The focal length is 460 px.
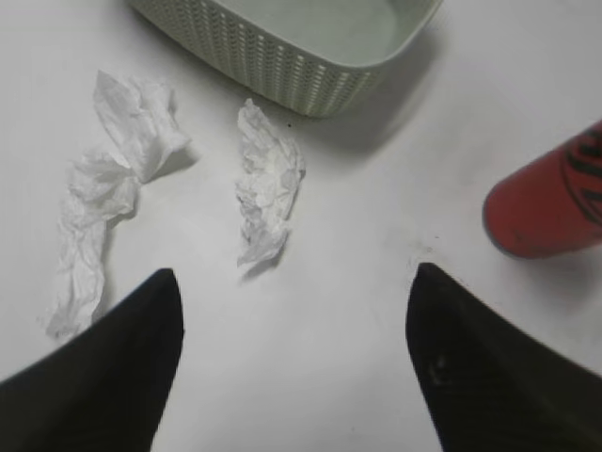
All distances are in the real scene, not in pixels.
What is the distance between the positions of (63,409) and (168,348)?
4.3cm

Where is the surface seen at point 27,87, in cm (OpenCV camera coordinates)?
(-17.5, -7.7, 29.6)

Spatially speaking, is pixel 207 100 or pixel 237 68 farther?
pixel 207 100

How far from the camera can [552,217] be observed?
233 mm

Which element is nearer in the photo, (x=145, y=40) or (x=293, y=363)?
(x=293, y=363)

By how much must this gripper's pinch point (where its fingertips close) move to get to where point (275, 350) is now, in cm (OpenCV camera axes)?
(-1.5, 5.5, 14.3)

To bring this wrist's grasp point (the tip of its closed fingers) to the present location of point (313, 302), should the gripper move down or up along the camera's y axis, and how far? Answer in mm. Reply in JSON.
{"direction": "down", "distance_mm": 30}

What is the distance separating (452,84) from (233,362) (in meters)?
0.232

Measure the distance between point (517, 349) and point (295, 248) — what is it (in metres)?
0.205

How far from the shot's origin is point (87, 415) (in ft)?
0.225

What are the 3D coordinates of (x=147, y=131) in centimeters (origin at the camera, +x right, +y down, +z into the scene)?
(-8.8, -4.4, 26.3)

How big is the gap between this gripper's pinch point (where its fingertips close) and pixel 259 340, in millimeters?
154

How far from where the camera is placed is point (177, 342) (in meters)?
0.114

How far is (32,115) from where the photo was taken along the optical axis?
0.956ft

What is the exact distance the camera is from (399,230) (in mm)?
290

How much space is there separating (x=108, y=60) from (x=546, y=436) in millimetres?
319

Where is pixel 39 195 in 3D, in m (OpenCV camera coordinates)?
(-0.158, -0.008, 0.279)

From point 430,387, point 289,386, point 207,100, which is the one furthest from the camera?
point 207,100

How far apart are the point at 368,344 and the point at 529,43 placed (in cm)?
24.3

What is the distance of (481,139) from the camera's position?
31.1cm

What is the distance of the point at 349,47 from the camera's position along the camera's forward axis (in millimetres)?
325

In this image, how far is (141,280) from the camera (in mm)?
269

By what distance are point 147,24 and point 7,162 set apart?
0.125m

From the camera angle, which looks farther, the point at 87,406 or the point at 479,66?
the point at 479,66

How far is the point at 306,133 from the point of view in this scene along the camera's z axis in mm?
302

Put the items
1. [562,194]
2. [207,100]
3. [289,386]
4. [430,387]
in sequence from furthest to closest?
[207,100] → [289,386] → [562,194] → [430,387]

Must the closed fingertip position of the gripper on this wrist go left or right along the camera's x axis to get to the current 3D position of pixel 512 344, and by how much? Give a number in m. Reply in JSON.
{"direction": "right", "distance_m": 0.038}
